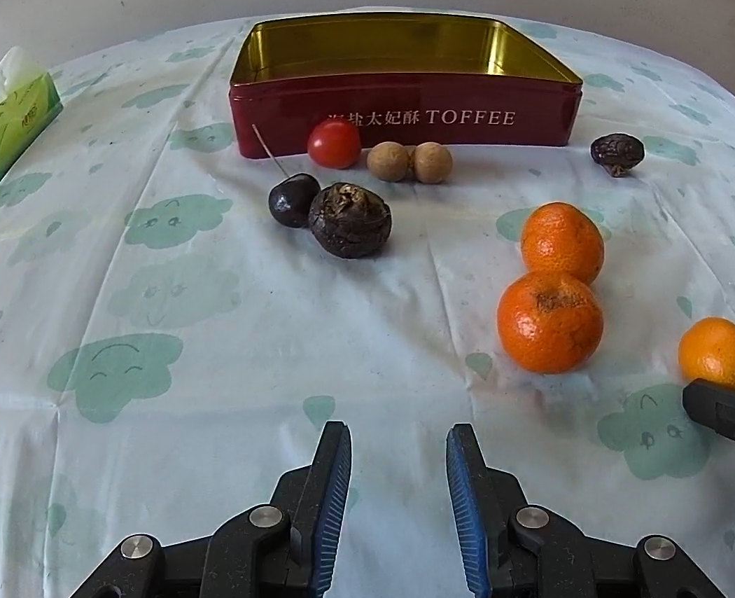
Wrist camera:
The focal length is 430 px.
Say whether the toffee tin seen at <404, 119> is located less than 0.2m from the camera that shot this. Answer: No
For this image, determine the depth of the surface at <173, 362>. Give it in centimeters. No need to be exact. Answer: Approximately 16cm
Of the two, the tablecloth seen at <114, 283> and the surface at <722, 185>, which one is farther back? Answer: The surface at <722, 185>
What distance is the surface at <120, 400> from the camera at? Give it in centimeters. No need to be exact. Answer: Approximately 15cm
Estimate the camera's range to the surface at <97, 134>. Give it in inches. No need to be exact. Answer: Approximately 12in
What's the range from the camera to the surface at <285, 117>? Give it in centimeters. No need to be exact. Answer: Approximately 24cm
